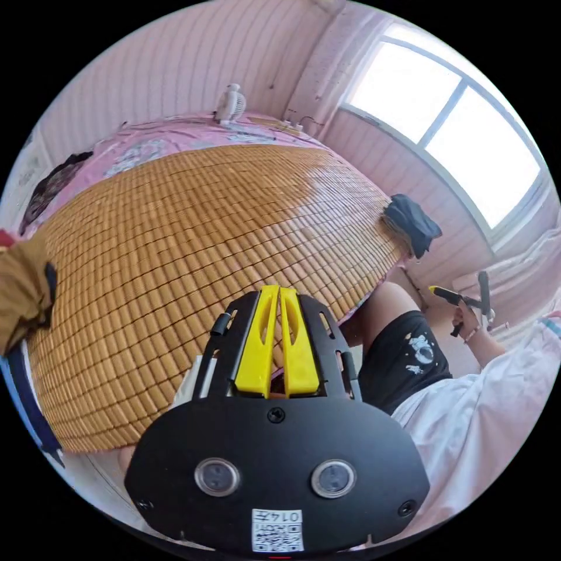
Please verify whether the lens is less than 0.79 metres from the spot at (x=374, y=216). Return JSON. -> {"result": true}
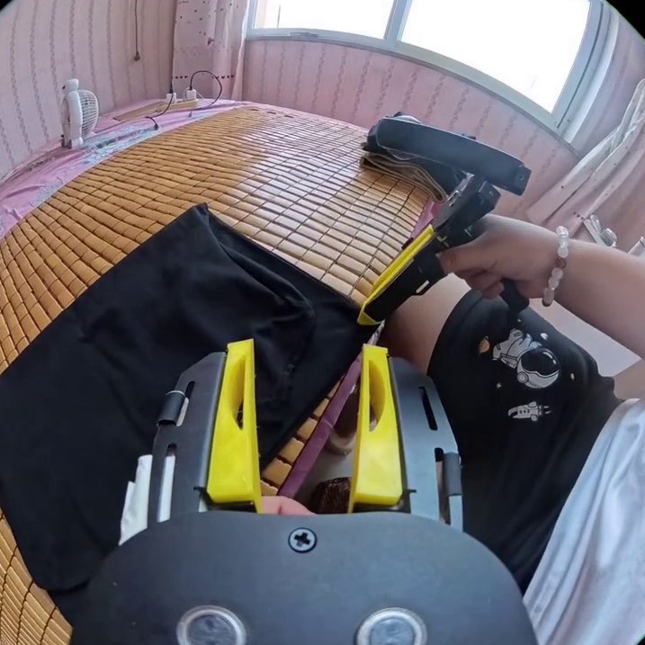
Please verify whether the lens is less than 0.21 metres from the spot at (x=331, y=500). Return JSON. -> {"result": false}
